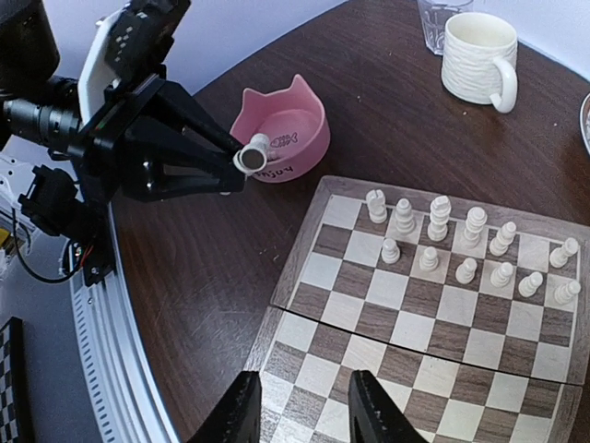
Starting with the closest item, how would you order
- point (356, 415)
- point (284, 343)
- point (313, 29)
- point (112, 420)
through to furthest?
point (356, 415) → point (284, 343) → point (112, 420) → point (313, 29)

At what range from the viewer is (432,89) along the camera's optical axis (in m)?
0.37

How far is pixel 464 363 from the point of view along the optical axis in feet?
0.66

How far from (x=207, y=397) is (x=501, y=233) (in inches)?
12.24

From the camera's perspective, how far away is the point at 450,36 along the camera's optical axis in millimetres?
290

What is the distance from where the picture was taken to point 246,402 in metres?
0.08

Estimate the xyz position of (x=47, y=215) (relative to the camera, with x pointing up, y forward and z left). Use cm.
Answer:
(0.5, 33.6, 34.9)

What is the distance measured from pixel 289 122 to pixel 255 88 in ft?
0.45

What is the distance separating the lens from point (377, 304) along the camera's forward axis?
0.25 meters

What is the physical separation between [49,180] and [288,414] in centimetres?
42.5

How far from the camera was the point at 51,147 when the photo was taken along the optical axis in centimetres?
17.7

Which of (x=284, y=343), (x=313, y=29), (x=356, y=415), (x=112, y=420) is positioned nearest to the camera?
(x=356, y=415)

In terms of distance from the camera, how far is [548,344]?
18.0 centimetres

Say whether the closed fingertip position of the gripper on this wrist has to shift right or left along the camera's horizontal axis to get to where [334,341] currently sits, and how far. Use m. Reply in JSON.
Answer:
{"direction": "right", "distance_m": 0.027}

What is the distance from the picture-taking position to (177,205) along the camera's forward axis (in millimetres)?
416

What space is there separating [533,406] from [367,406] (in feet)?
0.68

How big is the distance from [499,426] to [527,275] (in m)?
0.12

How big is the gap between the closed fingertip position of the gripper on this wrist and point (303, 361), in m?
0.17

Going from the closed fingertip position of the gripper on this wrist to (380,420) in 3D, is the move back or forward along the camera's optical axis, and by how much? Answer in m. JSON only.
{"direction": "back", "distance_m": 0.028}

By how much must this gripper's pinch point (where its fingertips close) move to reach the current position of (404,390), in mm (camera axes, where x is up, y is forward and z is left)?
(-77, 115, -79)

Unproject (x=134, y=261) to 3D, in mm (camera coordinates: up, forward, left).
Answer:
(-60, 397, 233)

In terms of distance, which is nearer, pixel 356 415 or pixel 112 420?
pixel 356 415

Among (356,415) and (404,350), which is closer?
(356,415)

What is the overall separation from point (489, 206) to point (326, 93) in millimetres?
276

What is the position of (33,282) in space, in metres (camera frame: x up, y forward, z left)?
(-0.131, 0.472, 0.546)

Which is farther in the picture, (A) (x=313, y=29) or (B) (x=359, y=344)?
(A) (x=313, y=29)

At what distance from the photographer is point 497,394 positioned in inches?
7.07
